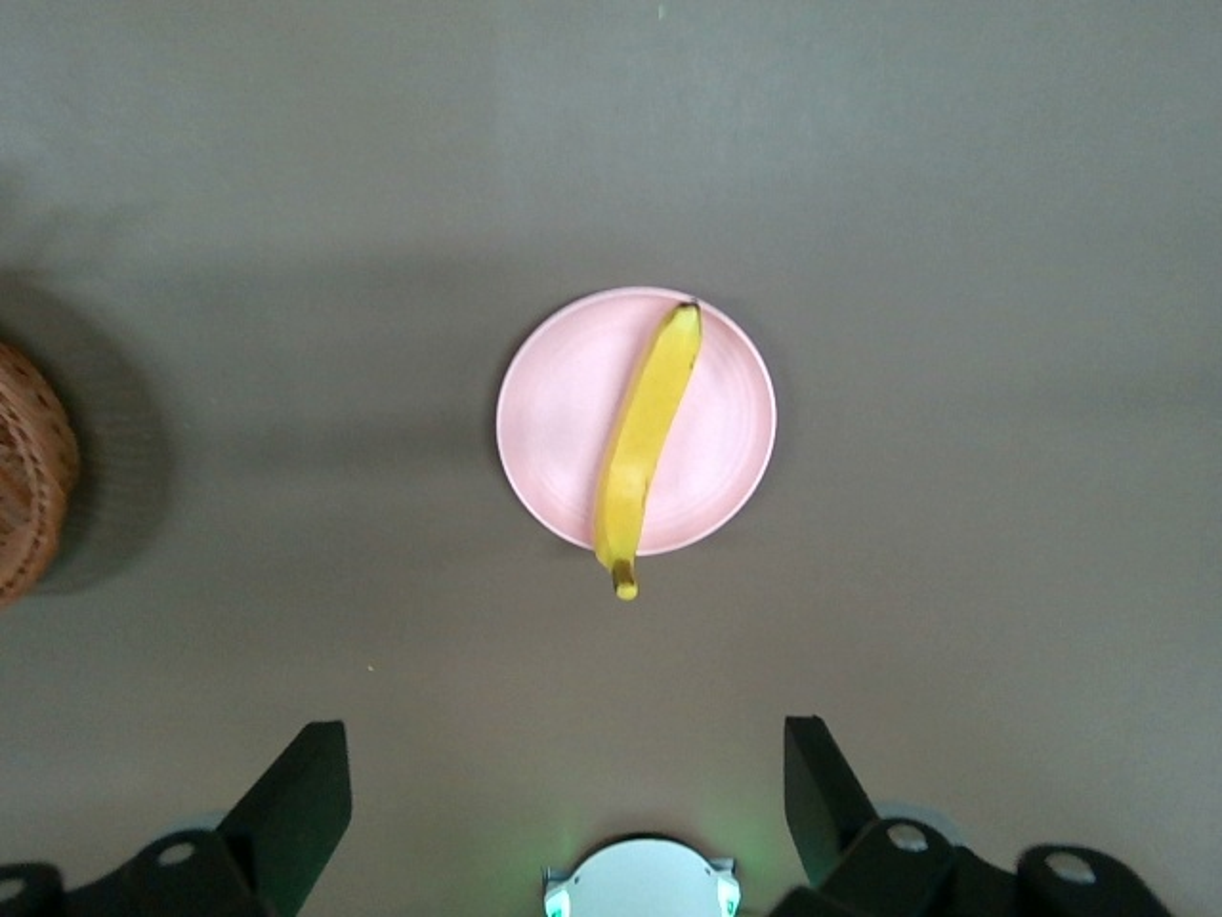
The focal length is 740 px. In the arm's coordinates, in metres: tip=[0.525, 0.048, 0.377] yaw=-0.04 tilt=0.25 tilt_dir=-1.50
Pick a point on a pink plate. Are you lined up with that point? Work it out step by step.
Pink plate: at (566, 381)
Where the gripper would land: (578, 351)
Offset right in the picture ≈ -0.009 m
Offset up in the picture ≈ -0.021 m
Picture right, in the arm's axes = (cos(yaw), sin(yaw)) = (cos(-0.04), sin(-0.04)) = (0.999, -0.040)
Picture up, in the arm's axes = (-sin(yaw), cos(yaw)) = (0.040, 0.999)
Move = offset right * picture right + offset up * picture up = -0.009 * (0.999, -0.040) + (-0.021) * (0.040, 0.999) = (-0.010, -0.021) m
Goal = tip + move = (0.525, 0.048) + (-0.010, -0.021) = (0.515, 0.027) m
Distance to move = sqrt((-0.010)^2 + (-0.021)^2) = 0.023 m
Lined up (within 0.02 m)? 0.023 >= 0.02, so no
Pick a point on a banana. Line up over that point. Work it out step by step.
Banana: at (663, 367)
Where the gripper would land: (578, 351)
Offset right in the picture ≈ 0.056 m
Offset up in the picture ≈ -0.006 m
Picture right, in the arm's axes = (cos(yaw), sin(yaw)) = (cos(-0.04), sin(-0.04)) = (0.999, -0.040)
Picture up, in the arm's axes = (-sin(yaw), cos(yaw)) = (0.040, 0.999)
Move = offset right * picture right + offset up * picture up = 0.056 * (0.999, -0.040) + (-0.006) * (0.040, 0.999) = (0.056, -0.008) m
Goal = tip + move = (0.525, 0.048) + (0.056, -0.008) = (0.581, 0.040) m
Distance to move = sqrt(0.056^2 + (-0.008)^2) = 0.057 m
Lined up before the move (within 0.02 m)? 0.057 >= 0.02, so no
